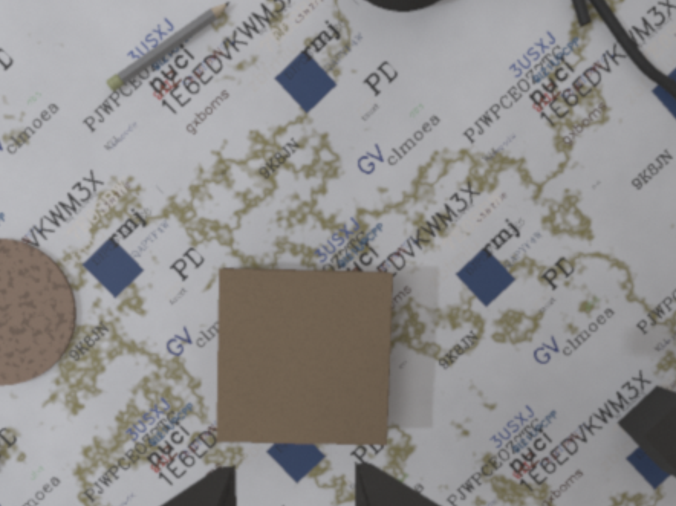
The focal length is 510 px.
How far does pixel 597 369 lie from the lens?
356mm

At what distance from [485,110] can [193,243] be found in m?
0.21

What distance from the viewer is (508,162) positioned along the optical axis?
35.2cm

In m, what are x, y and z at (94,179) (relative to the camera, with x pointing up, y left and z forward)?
(0.047, 0.160, 0.325)

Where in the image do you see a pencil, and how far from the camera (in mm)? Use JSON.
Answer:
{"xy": [165, 48], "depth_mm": 323}

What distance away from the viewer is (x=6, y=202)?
1.046ft

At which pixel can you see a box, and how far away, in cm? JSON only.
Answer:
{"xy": [303, 356], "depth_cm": 30.4}

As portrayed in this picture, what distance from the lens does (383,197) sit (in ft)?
1.13

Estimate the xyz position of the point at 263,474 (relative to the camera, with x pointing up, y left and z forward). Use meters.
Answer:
(-0.151, 0.051, 0.333)

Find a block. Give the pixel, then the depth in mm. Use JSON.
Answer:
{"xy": [675, 434], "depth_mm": 333}

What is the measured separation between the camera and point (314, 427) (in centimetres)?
30.4

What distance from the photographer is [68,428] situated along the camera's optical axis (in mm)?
320

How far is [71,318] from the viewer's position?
318 mm

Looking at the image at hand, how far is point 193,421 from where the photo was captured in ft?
1.08

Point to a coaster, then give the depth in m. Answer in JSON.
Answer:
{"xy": [0, 311], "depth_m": 0.313}
